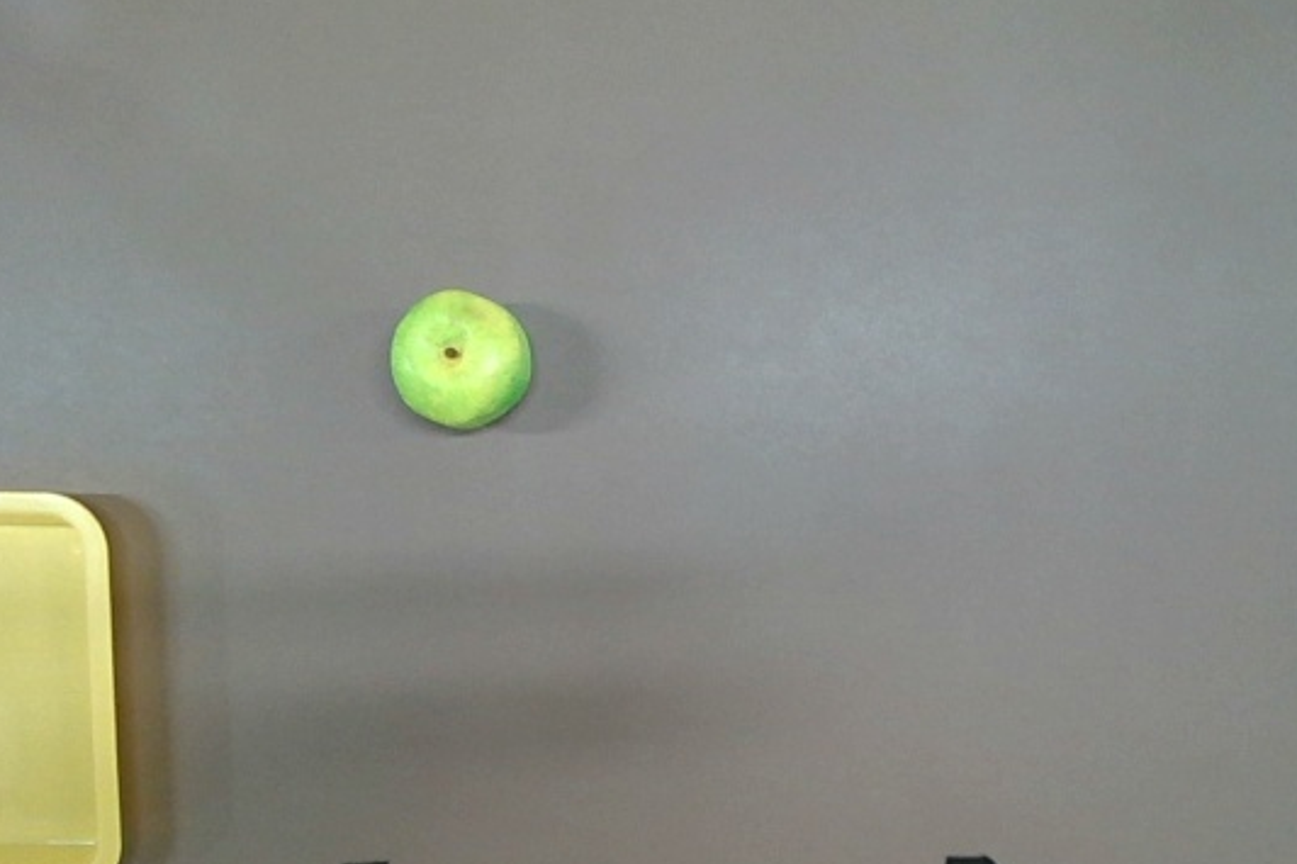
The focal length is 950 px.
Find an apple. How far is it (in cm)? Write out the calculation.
Position in the image: (463, 361)
Endpoints: (392, 360), (531, 360)
Size in the image = 531 - 392 = 139 px
Real size ≈ 7.8 cm
Depth = focal length · real size / size in the image = 950 · 7.8 / 139 = 53.3 cm
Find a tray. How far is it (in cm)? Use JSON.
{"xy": [30, 626], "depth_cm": 61.2}
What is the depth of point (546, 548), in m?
0.62
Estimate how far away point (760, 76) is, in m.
0.59
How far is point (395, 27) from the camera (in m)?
0.58
